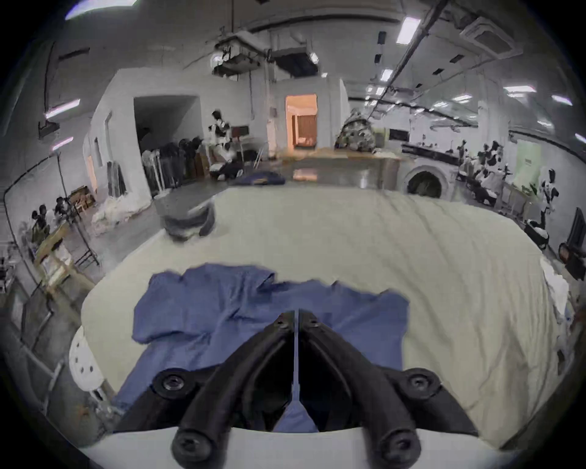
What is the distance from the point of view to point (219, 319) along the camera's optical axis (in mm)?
250

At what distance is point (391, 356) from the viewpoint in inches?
7.55

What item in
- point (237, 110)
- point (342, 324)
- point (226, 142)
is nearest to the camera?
point (342, 324)

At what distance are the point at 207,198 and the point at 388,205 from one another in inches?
106.08

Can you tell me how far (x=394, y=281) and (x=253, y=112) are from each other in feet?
21.209

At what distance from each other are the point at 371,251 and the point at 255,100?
6428mm

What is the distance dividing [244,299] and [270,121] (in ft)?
21.014

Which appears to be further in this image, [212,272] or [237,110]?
[237,110]

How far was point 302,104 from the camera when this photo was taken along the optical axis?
16.622 ft

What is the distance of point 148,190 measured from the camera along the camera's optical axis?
2.618 m

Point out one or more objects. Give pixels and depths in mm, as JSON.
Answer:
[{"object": "shirt", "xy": [221, 301], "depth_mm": 277}]

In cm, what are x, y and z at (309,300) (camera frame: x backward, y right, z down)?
(-28.1, 2.8, 11.2)

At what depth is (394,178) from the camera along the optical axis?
4.112ft

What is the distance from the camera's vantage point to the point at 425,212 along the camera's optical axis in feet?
1.971

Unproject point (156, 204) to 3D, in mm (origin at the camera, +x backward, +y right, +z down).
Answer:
(-2719, -2699, -613)

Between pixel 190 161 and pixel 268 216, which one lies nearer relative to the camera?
pixel 268 216

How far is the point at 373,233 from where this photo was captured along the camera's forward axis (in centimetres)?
48.0

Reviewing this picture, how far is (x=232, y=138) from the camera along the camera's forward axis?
15.138 feet
